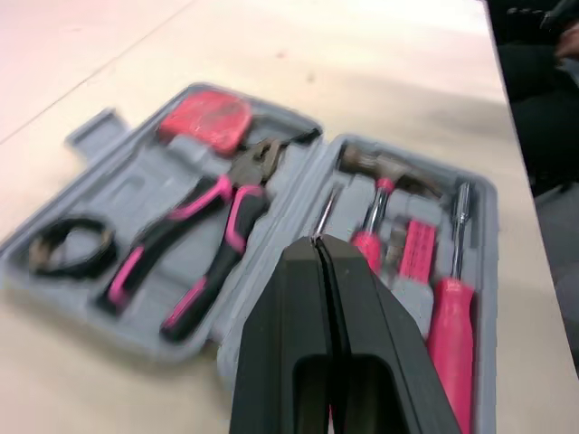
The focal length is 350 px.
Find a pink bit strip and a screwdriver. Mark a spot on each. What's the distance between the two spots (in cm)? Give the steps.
Pink bit strip: at (222, 189), depth ≈ 21.9 cm
Screwdriver: at (449, 343), depth ≈ 16.5 cm
Difference in the image plane ≈ 14.0 cm
Depth difference = 21.9 − 16.5 = 5.4 cm
Total distance = √(difference in the image plane² + depth difference²) = √(14.0² + 5.4²) = 15.0 cm
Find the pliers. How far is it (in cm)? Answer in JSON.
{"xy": [240, 187], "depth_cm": 22.5}
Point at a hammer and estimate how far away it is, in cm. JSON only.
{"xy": [391, 172], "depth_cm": 24.8}
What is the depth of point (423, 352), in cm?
6.0
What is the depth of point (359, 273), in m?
0.073
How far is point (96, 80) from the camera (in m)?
0.319
